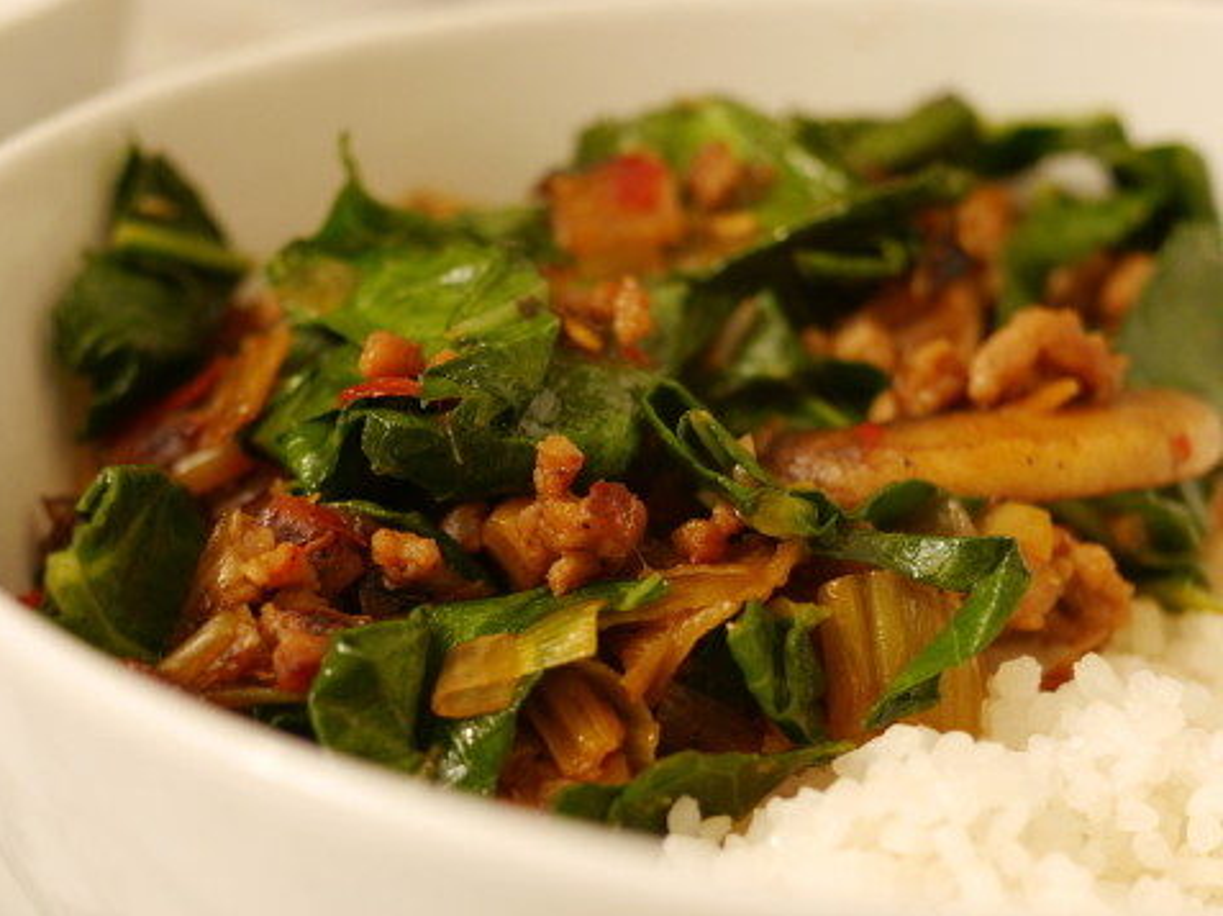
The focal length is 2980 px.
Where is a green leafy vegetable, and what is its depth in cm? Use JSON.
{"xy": [875, 547], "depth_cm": 31.7}
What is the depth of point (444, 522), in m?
0.324
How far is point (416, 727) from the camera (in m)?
0.303
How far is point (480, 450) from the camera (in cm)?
31.9
